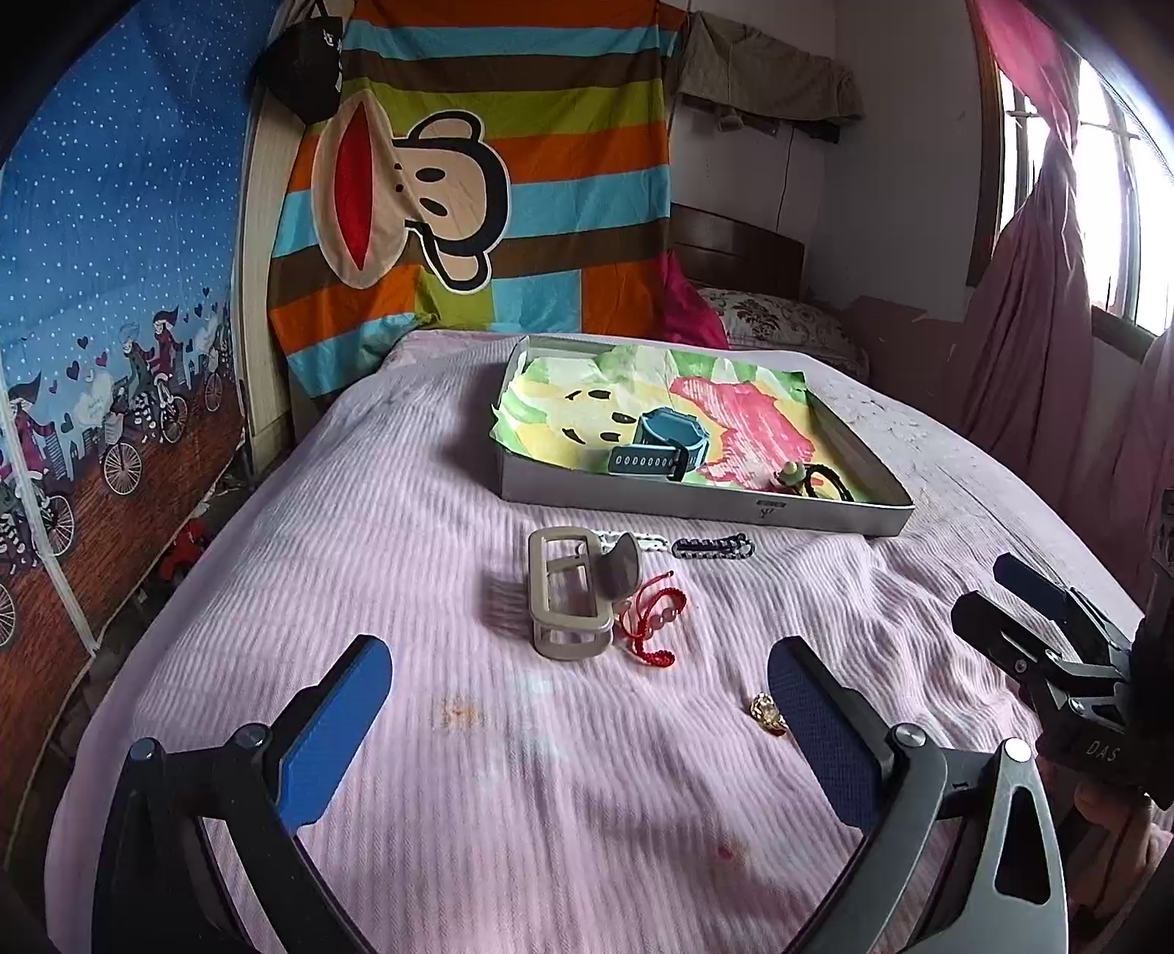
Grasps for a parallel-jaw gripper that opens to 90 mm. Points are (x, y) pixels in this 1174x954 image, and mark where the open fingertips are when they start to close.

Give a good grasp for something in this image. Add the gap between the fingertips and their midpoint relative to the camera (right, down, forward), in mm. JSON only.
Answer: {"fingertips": [[502, 581], [652, 610]], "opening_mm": 73, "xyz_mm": [-2, 40, 211]}

